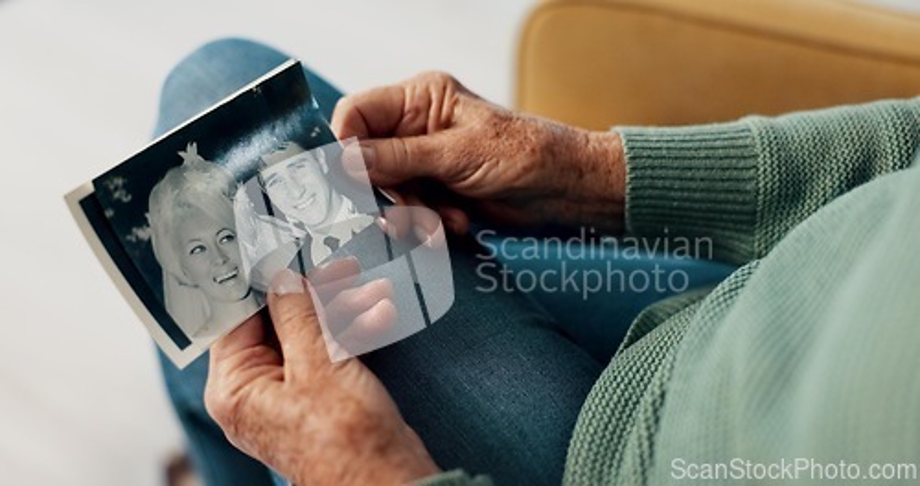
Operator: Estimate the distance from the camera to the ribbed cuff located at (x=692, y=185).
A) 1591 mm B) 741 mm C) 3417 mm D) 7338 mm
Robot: B
